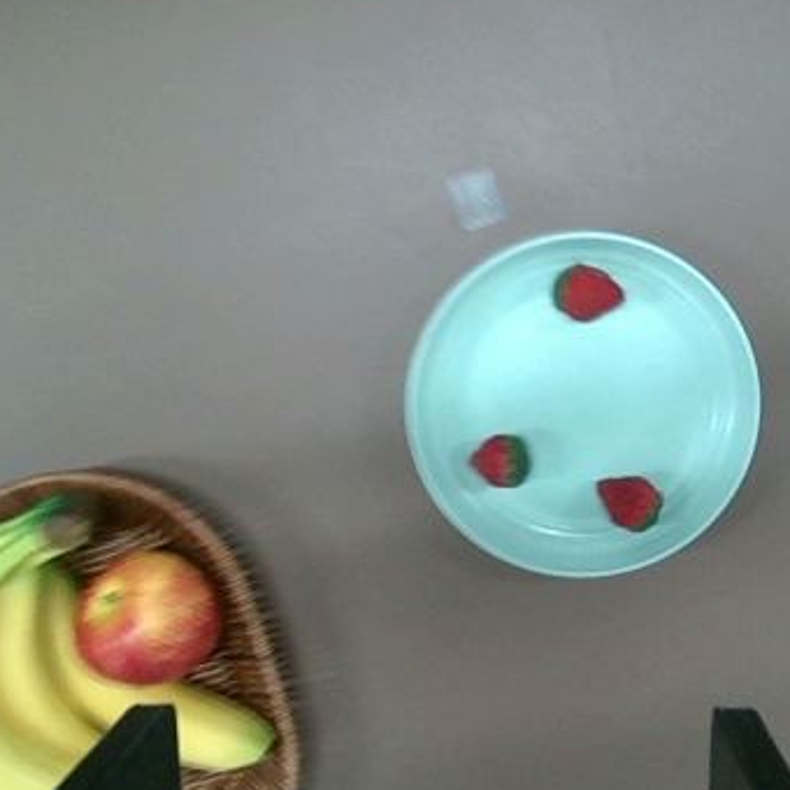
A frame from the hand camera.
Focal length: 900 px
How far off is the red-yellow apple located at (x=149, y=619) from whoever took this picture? Looking through the camera, the red-yellow apple located at (x=149, y=619) is about 48.9 cm away.
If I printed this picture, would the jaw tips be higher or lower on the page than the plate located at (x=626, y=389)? The jaw tips are lower in the picture.
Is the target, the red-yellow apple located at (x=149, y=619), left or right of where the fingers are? To reach the red-yellow apple located at (x=149, y=619), the hand has to go left.
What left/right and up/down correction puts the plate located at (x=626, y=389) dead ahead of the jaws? In its own frame, the gripper should go toward the plate located at (x=626, y=389) by 8.0 cm right and 2.9 cm up.
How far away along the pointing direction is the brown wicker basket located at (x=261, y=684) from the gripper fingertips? The approach-axis offset between the TCP and the brown wicker basket located at (x=261, y=684) is 36.8 cm.
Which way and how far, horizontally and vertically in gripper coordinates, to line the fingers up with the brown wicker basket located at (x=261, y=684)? To line the gripper up with the brown wicker basket located at (x=261, y=684) in its own frame, it should move 13.8 cm left and 15.1 cm down.
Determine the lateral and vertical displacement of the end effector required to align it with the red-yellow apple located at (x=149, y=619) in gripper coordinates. Aligning the claw with the red-yellow apple located at (x=149, y=619) in the gripper's frame takes 18.4 cm left and 9.3 cm down.
